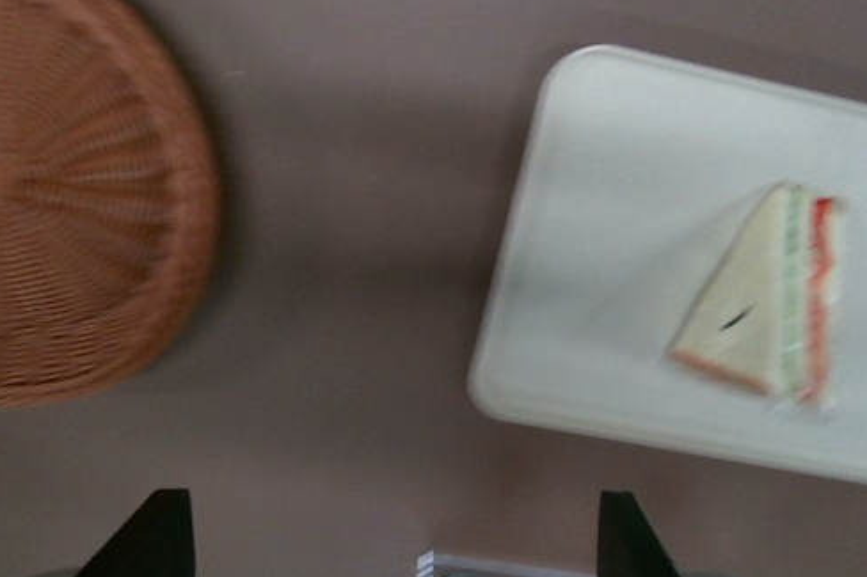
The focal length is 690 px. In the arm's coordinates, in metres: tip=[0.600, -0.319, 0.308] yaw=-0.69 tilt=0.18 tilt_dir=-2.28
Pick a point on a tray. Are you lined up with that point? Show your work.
Tray: pixel (624, 199)
Spot straight below the gripper: (432, 201)
Offset right in the image: about 0.125 m
Offset up in the image: about 0.001 m
Image right, in the arm's axes = (cos(yaw), sin(yaw)) = (cos(-0.69), sin(-0.69)) = (0.771, -0.637)
Image up, in the arm's axes = (-sin(yaw), cos(yaw)) = (0.637, 0.771)
Move = offset right * image right + offset up * image up = 0.125 * (0.771, -0.637) + 0.001 * (0.637, 0.771) = (0.097, -0.079) m
Target = tip + move = (0.600, -0.319) + (0.097, -0.079) = (0.697, -0.398) m
Length of the move = sqrt(0.097^2 + (-0.079)^2) = 0.125 m
Lined up (within 0.02 m)? 0.125 >= 0.02, so no
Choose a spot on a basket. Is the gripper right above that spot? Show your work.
Basket: pixel (23, 165)
Spot straight below the gripper: (432, 201)
Offset right in the image: about -0.259 m
Offset up in the image: about 0.029 m
Image right, in the arm's axes = (cos(yaw), sin(yaw)) = (cos(-0.69), sin(-0.69)) = (0.771, -0.637)
Image up, in the arm's axes = (-sin(yaw), cos(yaw)) = (0.637, 0.771)
Move = offset right * image right + offset up * image up = -0.259 * (0.771, -0.637) + 0.029 * (0.637, 0.771) = (-0.181, 0.187) m
Target = tip + move = (0.600, -0.319) + (-0.181, 0.187) = (0.419, -0.132) m
Length of the move = sqrt((-0.181)^2 + 0.187^2) = 0.260 m
Lined up (within 0.02 m)? 0.260 >= 0.02, so no
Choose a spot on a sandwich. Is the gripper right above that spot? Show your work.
Sandwich: pixel (764, 299)
Spot straight below the gripper: (432, 201)
Offset right in the image: about 0.207 m
Offset up in the image: about -0.055 m
Image right, in the arm's axes = (cos(yaw), sin(yaw)) = (cos(-0.69), sin(-0.69)) = (0.771, -0.637)
Image up, in the arm's axes = (-sin(yaw), cos(yaw)) = (0.637, 0.771)
Move = offset right * image right + offset up * image up = 0.207 * (0.771, -0.637) + (-0.055) * (0.637, 0.771) = (0.125, -0.174) m
Target = tip + move = (0.600, -0.319) + (0.125, -0.174) = (0.725, -0.493) m
Length of the move = sqrt(0.125^2 + (-0.174)^2) = 0.214 m
Lined up (within 0.02 m)? 0.214 >= 0.02, so no
